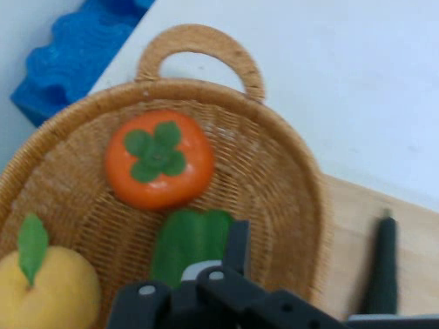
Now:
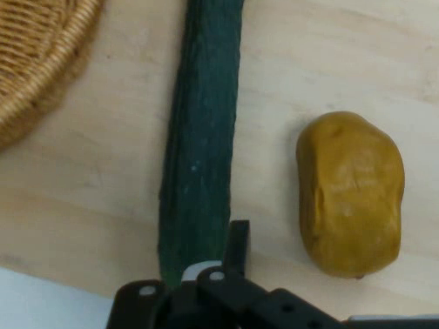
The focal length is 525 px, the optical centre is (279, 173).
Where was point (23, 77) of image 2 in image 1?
out of view
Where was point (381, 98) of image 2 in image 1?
out of view
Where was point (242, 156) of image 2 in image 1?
out of view
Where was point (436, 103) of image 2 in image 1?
out of view
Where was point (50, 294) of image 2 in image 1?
out of view
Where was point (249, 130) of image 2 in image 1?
out of view
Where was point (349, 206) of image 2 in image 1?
out of view
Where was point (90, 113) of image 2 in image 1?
out of view
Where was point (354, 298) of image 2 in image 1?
out of view
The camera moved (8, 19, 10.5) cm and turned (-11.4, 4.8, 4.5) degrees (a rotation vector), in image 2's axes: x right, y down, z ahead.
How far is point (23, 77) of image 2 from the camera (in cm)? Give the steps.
In image 1: out of view, so can't triangulate
Depth by eye ≈ 32.4 cm
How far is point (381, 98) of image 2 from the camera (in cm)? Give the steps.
In image 1: out of view, so can't triangulate
Depth by eye ≈ 34.0 cm
